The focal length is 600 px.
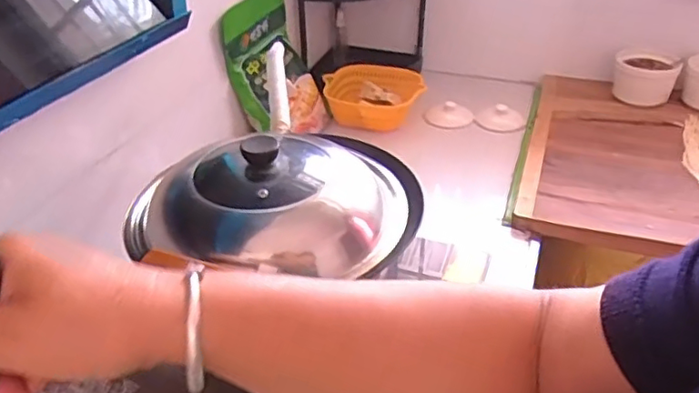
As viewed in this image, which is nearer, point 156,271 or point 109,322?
point 109,322

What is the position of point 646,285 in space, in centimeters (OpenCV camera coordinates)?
(12.7, 3.8, 25.5)

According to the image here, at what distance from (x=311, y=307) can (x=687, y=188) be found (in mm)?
970

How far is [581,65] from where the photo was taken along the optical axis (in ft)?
4.79

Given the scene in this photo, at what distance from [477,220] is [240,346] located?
1.18 metres

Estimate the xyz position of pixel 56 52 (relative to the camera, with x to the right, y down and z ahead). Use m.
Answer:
(-1.007, -0.496, 2.061)

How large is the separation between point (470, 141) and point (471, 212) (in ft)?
0.59

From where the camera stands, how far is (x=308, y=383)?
286 millimetres

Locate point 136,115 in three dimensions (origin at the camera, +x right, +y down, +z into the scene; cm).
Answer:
(-39.6, -14.9, 111.0)

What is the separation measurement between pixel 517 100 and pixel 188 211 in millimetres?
1108

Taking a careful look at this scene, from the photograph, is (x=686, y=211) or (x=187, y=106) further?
(x=187, y=106)

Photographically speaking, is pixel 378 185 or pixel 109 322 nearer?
pixel 109 322

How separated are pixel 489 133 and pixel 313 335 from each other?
3.585 feet

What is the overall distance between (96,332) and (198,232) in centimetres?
36.7

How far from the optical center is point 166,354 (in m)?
0.26

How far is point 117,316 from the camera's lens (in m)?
0.24

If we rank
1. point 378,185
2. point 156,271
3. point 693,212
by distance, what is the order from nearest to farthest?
point 156,271
point 378,185
point 693,212

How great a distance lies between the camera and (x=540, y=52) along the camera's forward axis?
1.46 meters

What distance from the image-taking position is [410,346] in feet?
0.94

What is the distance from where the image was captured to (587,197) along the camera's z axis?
103.7 centimetres

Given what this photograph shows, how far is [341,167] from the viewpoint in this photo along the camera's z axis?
0.71 metres

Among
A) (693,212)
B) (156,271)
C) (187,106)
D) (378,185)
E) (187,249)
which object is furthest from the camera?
(187,106)

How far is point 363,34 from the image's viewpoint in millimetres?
1485
